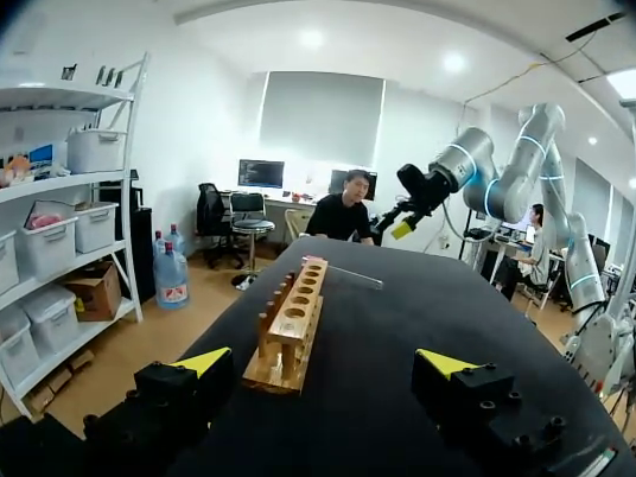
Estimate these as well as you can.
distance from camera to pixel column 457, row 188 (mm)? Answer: approximately 507 millimeters
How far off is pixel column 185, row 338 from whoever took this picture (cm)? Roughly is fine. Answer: approximately 131 centimeters
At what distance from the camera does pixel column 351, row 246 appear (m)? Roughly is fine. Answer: approximately 0.96 meters
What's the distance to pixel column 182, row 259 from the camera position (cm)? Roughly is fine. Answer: approximately 164 centimeters
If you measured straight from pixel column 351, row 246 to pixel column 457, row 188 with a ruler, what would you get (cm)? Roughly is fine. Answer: approximately 52 centimeters
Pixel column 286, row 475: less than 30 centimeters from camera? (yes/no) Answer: yes
